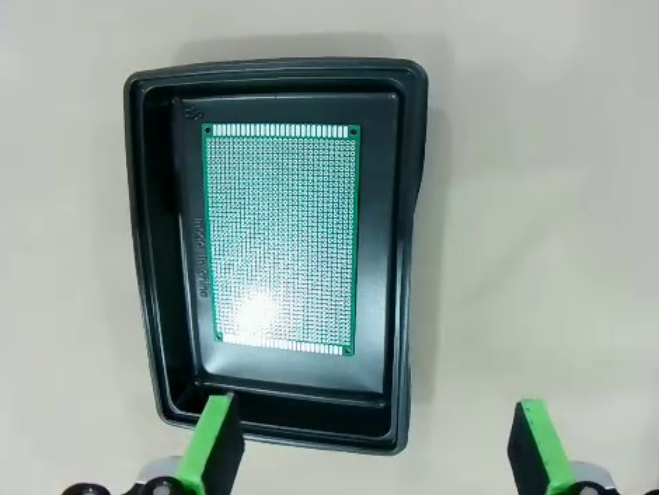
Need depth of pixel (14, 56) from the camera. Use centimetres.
about 25.9 centimetres
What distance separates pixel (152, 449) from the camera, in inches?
about 12.6 inches
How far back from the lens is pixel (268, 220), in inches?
about 9.9 inches
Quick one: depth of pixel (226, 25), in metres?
about 0.229 metres
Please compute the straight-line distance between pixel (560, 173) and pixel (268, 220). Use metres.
about 0.144 metres
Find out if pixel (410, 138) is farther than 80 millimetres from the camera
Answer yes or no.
yes
